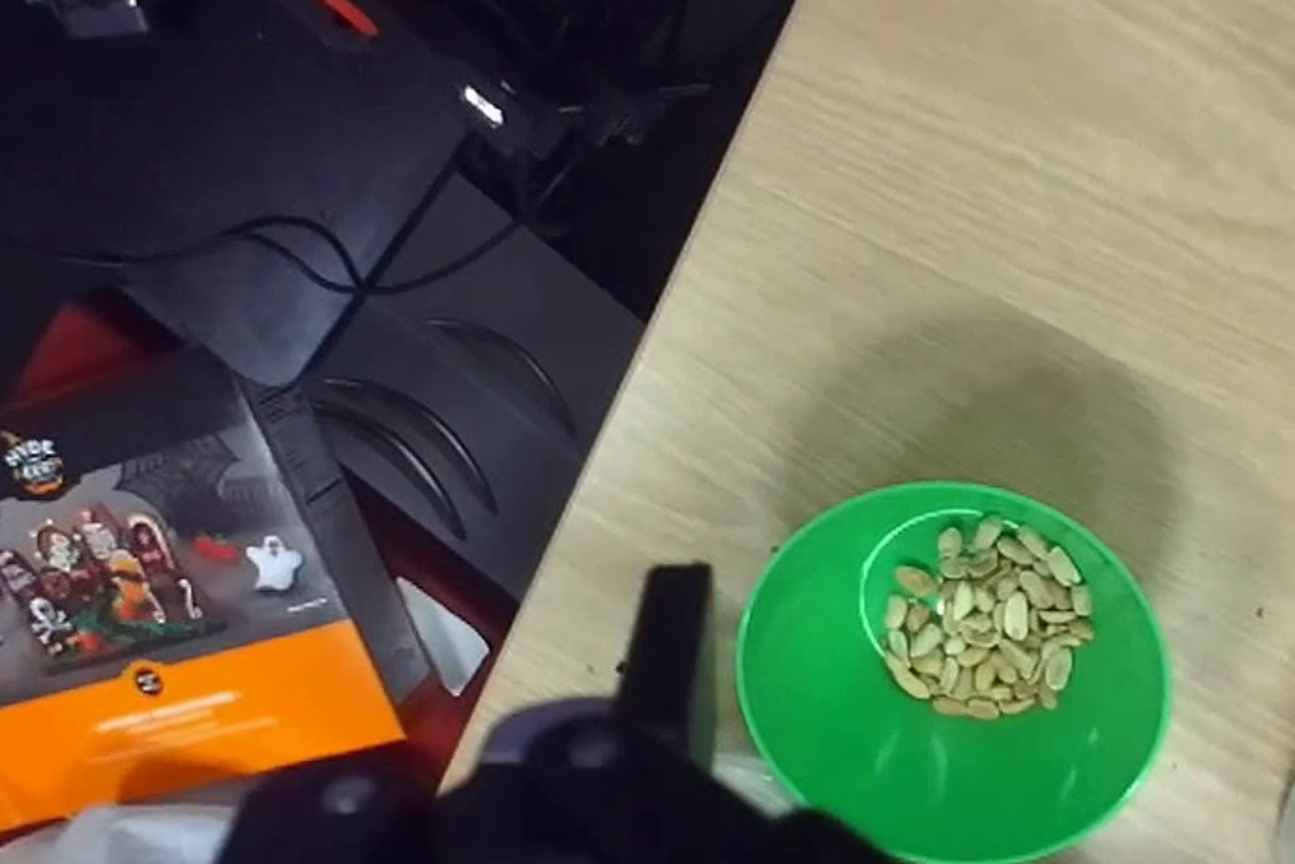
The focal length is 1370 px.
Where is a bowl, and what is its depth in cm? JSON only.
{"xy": [844, 707], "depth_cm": 55.0}
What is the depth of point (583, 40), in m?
0.50
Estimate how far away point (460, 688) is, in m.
0.77
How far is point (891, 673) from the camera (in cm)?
57.2
